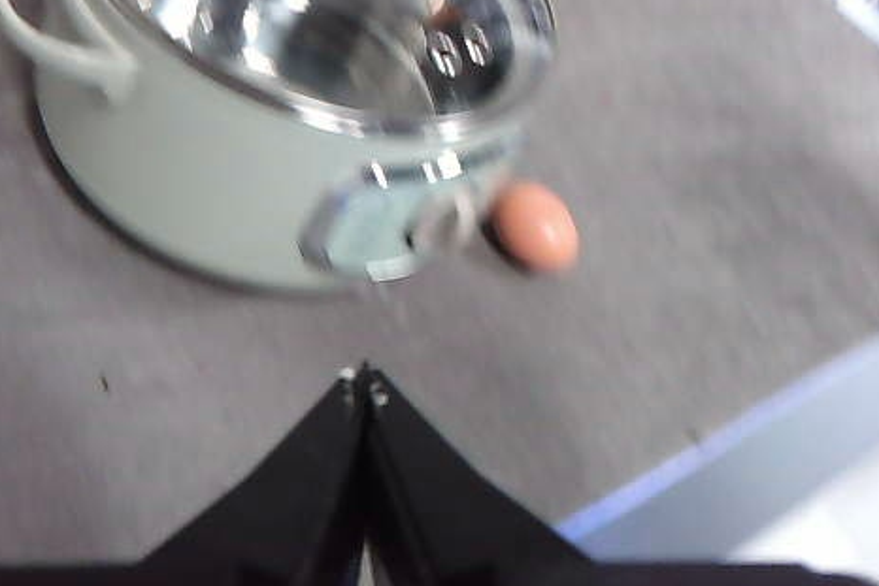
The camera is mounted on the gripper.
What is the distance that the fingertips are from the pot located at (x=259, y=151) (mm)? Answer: 224
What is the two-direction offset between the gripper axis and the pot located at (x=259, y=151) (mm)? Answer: left 42 / down 20
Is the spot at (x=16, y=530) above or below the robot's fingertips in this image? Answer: below
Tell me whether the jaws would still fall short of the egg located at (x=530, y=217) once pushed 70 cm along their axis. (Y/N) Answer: N
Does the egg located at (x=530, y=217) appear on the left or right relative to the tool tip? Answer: right
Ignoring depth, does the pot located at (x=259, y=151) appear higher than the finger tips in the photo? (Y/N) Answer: Y
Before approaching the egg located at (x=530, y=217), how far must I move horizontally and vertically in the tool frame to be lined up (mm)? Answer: right 100 / down 101
